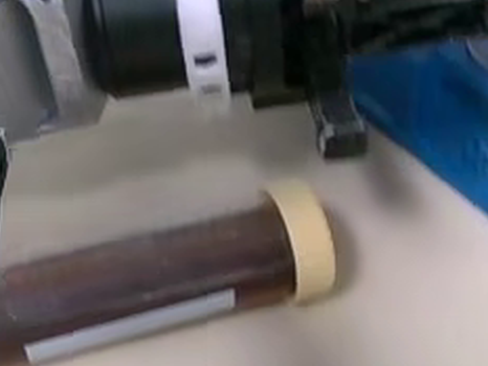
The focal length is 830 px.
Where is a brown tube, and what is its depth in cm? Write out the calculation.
Position in the image: (112, 293)
Edge pixels: (140, 236), (163, 330)
Size in the image = sqrt((163 - 140)**2 + (330 - 236)**2) = 97 px
Actual size ~ 2.5 cm
Depth = focal length * actual size / size in the image = 830 * 2.5 / 97 = 21.4 cm
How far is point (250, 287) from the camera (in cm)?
21.3
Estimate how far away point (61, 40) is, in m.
0.19
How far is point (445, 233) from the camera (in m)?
0.24
